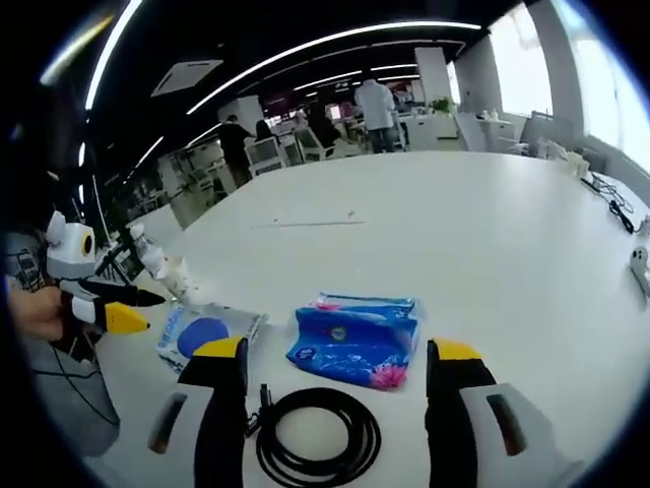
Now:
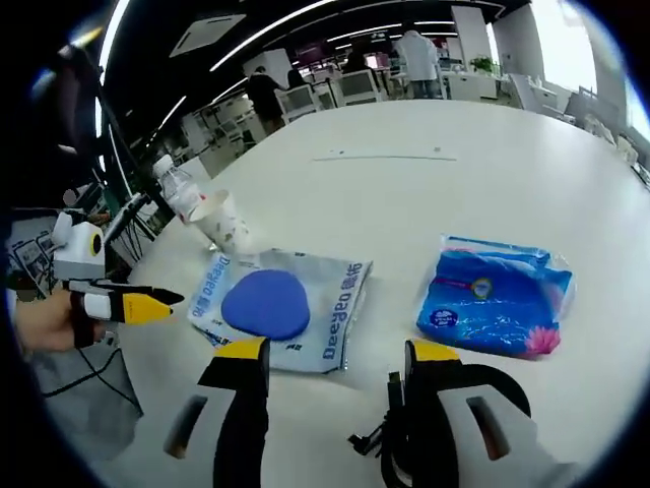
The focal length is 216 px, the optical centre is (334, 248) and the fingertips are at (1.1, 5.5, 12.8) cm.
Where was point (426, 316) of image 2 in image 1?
[294, 352]
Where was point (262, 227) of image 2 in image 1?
[209, 284]
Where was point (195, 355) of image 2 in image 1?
[161, 375]
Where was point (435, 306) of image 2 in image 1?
[302, 345]
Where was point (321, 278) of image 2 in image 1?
[237, 323]
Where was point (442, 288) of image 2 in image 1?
[308, 332]
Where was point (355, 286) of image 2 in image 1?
[253, 330]
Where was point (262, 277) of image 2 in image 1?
[204, 322]
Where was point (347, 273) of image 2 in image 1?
[252, 321]
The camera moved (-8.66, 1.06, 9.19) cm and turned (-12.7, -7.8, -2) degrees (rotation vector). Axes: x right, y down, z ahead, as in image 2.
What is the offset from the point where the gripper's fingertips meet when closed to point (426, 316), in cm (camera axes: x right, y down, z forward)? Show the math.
In image 1: (294, 352)
Lens distortion: too large to triangulate
Depth: about 14.8 cm
Right of the camera: about 7.0 cm
Down from the camera: about 5.2 cm
From the fingertips = (right, down, depth) - fingertips = (7.0, 5.2, 14.8) - (1.1, 5.5, 12.8) = (5.9, -0.3, 2.0) cm
Between the fingers? no
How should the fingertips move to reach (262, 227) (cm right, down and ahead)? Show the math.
In image 1: (209, 284)
Lens distortion: too large to triangulate
Depth: about 31.8 cm
Right of the camera: about -11.1 cm
Down from the camera: about -3.2 cm
From the fingertips = (right, down, depth) - fingertips = (-11.1, -3.2, 31.8) - (1.1, 5.5, 12.8) = (-12.2, -8.7, 19.0) cm
Between the fingers? no
